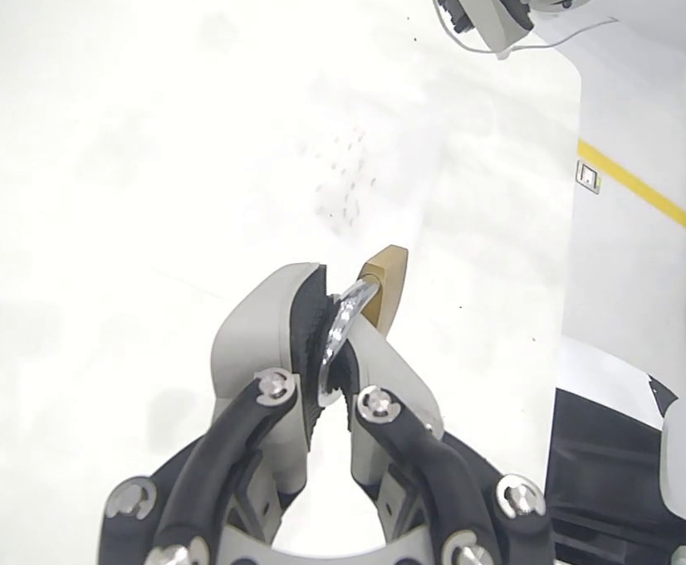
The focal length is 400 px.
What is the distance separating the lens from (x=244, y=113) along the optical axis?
1.149 feet

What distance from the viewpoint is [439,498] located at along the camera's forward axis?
66 mm

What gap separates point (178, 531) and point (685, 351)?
2.110 metres

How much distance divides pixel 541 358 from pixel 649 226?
1.818 meters

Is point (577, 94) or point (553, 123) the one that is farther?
point (577, 94)

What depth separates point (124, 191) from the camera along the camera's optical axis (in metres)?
0.290

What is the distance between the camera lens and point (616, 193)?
1732mm

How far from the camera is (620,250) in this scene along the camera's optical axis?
1.622 metres

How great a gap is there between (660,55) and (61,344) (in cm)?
335.1

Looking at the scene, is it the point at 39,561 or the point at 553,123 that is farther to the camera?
the point at 553,123

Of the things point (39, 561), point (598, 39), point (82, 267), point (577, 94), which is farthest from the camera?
point (598, 39)

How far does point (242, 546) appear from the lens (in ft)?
0.198

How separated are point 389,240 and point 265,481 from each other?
0.980ft

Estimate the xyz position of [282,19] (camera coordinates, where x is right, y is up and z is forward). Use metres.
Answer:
(-0.061, 0.264, 0.403)

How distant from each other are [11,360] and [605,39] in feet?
9.413

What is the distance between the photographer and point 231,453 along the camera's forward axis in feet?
0.240

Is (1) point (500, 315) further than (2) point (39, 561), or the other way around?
(1) point (500, 315)

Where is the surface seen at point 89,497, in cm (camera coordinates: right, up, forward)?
(-15.2, -12.9, 22.2)

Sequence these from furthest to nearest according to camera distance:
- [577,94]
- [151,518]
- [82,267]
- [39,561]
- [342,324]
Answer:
1. [577,94]
2. [82,267]
3. [39,561]
4. [342,324]
5. [151,518]

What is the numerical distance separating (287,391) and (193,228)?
24.5 centimetres

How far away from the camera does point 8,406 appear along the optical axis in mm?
222

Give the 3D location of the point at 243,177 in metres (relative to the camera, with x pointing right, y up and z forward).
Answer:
(-0.082, 0.086, 0.329)

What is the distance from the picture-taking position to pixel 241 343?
9.4cm
